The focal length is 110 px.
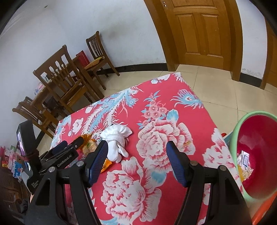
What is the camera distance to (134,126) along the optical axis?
25.3 centimetres

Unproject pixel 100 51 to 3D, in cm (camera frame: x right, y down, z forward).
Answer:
(-63.4, -108.4, 150.4)

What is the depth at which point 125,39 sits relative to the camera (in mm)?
1255

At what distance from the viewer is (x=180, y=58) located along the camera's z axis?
1.29 meters

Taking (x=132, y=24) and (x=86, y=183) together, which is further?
(x=132, y=24)

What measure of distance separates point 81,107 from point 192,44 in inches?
77.26

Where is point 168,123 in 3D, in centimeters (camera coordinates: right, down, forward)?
(6.6, 1.8, 22.4)

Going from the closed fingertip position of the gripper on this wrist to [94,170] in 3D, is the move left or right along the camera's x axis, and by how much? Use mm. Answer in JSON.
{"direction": "left", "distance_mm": 37}

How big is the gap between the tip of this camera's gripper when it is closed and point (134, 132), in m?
0.11

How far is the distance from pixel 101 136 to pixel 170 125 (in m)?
0.15

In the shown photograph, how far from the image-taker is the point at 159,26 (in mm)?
879

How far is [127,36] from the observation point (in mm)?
1206

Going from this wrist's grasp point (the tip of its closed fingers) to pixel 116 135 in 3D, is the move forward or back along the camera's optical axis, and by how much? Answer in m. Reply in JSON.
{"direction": "forward", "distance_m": 0.069}

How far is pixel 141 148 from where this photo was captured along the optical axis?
0.21m

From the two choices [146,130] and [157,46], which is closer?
[146,130]

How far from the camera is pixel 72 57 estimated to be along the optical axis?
221.0 cm

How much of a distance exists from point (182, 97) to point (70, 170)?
27.0cm

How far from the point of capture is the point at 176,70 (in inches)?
51.69

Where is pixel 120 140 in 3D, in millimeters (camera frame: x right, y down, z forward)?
(-34, 50, 200)

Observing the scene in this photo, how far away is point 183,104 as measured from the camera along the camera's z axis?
239 millimetres

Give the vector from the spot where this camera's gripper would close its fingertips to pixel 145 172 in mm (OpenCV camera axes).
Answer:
(14, 69, 44)

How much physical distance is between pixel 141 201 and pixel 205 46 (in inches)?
60.28

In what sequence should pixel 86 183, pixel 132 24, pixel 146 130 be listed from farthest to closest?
pixel 132 24 > pixel 146 130 > pixel 86 183

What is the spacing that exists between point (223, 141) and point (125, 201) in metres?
0.21

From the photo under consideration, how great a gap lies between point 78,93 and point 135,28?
108.3cm

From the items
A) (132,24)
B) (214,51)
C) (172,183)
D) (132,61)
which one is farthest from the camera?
(132,61)
